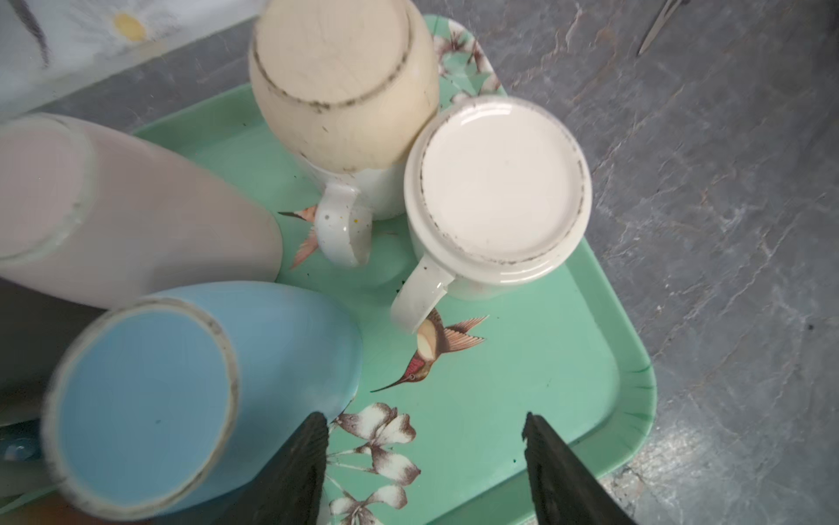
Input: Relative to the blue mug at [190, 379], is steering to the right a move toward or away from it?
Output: away from
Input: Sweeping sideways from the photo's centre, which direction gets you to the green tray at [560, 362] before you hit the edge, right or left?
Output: right
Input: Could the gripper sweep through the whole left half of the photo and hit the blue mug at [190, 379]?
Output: yes
